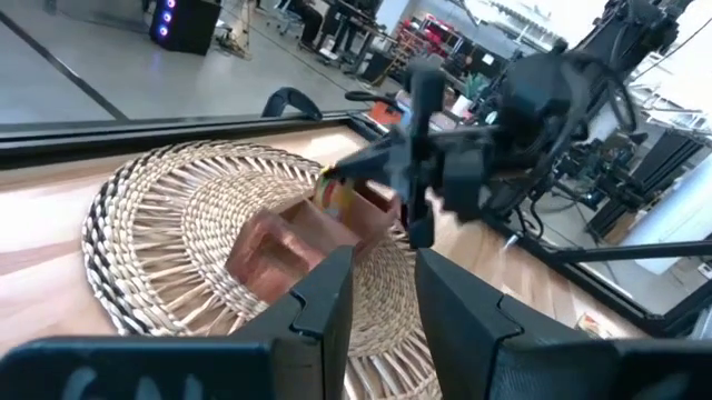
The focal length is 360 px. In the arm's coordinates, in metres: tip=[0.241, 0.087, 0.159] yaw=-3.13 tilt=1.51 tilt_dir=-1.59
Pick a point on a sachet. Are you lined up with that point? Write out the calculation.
Sachet: at (333, 199)
Going straight down, the gripper lands: below the picture
Gap right in the picture ≈ 0.007 m
Gap up in the picture ≈ 0.245 m
Picture right, in the arm's axes = (cos(yaw), sin(yaw)) = (cos(-3.13), sin(-3.13)) = (-1.000, -0.012)
Picture up, in the arm's axes = (-sin(yaw), cos(yaw)) = (0.012, -1.000)
Move = gap right · picture right + gap up · picture up = 0.007 · (-1.000, -0.012) + 0.245 · (0.012, -1.000) = (-0.004, -0.245) m
Target = tip + move = (0.241, 0.087) + (-0.004, -0.245) = (0.237, -0.158) m
Distance to move = √((-0.004)² + (-0.245)²) = 0.245 m
Lined up (within 0.02 m)? 0.245 ≥ 0.02, so no
